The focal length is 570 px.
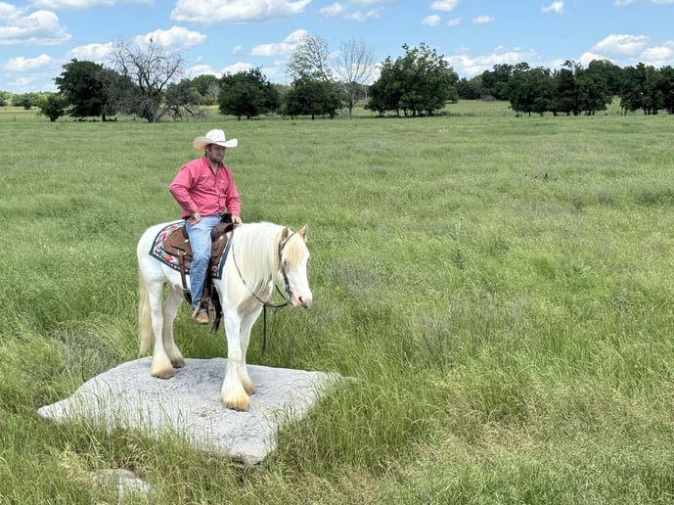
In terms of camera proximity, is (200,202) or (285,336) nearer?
(200,202)

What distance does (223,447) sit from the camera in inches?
166

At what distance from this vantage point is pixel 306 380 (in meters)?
5.25

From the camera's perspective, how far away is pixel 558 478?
351 centimetres

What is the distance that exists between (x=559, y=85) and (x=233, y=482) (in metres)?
85.6

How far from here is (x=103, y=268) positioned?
27.5ft

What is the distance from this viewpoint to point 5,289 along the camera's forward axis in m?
7.21

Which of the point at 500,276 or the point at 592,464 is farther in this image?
the point at 500,276

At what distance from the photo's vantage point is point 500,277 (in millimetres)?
8153

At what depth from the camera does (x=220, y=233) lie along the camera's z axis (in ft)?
16.6

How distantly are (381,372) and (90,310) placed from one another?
3934 mm

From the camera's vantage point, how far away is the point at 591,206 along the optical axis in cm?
1329

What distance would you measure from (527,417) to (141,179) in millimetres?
15934

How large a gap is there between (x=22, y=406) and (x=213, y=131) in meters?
2.95

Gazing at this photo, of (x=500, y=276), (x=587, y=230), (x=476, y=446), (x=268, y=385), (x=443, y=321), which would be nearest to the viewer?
(x=476, y=446)

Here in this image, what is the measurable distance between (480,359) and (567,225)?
6.72m

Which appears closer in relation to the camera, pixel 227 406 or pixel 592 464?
pixel 592 464

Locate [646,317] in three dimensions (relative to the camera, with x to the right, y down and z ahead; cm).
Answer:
(350, 74, 642)

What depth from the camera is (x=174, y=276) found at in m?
5.23

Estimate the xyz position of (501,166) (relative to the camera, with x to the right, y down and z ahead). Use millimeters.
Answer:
(5837, -3043, 20053)

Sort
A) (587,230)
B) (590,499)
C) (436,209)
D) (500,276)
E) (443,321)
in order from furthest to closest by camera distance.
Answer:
(436,209)
(587,230)
(500,276)
(443,321)
(590,499)

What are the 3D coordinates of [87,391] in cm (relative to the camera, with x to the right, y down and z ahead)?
(-219, 122, 497)

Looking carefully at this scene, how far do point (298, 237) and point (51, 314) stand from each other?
4.27m
